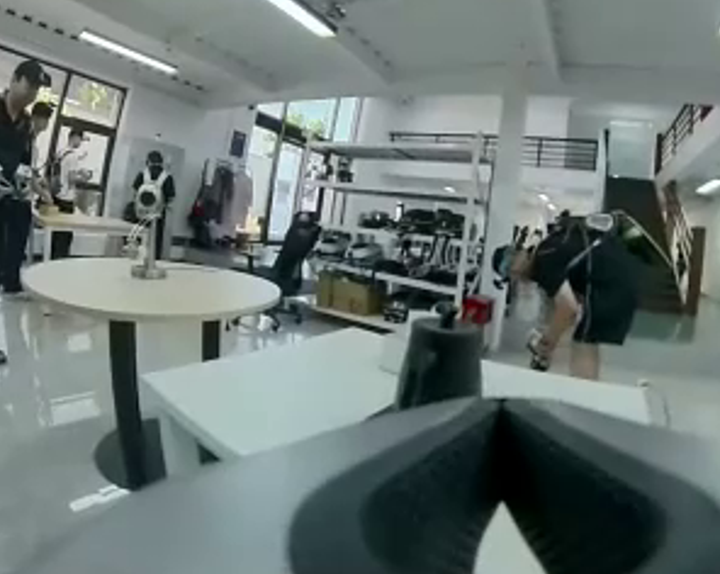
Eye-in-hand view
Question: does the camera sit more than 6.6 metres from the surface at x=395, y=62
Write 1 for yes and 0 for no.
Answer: 0

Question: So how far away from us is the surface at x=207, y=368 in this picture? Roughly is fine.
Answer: Around 0.8 metres

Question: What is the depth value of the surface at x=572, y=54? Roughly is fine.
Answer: Around 2.5 metres

